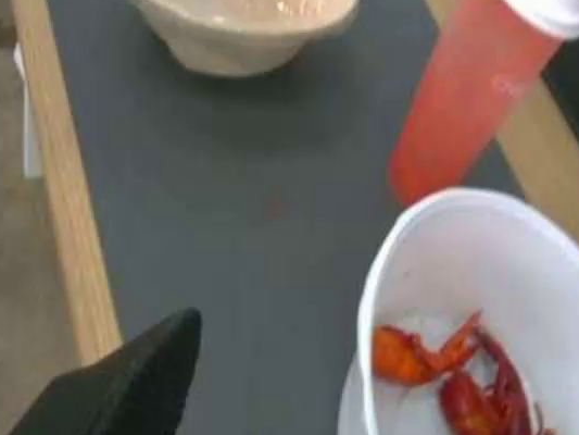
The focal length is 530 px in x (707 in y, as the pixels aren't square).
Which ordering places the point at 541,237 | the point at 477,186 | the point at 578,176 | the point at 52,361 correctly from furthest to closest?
the point at 52,361
the point at 578,176
the point at 477,186
the point at 541,237

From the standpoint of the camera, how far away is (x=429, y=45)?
0.588 metres

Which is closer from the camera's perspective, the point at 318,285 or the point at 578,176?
the point at 318,285

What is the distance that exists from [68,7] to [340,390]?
0.978 ft

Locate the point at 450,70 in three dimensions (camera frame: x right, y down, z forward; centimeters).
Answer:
(11.5, -7.9, 36.8)

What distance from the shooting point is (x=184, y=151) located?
40.6 centimetres

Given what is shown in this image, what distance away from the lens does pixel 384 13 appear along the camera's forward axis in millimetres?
581

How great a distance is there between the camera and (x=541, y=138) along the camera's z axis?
1.914ft

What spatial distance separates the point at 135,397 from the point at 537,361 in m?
0.370

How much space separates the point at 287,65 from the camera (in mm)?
489

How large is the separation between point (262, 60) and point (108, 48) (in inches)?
4.51

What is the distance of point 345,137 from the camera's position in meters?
0.471

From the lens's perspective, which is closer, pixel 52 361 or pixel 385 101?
pixel 385 101

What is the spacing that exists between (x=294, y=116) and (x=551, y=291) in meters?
0.236

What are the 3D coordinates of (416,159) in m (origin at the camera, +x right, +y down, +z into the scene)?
(0.104, -0.036, 0.422)

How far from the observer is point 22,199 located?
4.107ft

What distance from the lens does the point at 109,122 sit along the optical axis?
0.397 m

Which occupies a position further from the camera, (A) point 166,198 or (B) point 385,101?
(B) point 385,101

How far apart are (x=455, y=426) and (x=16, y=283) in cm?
105.2

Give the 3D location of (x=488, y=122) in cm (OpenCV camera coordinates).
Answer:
(14.7, -5.3, 37.6)

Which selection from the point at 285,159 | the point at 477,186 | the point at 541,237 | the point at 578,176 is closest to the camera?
the point at 541,237

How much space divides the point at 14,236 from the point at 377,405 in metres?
1.062

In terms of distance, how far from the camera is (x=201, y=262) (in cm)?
36.7
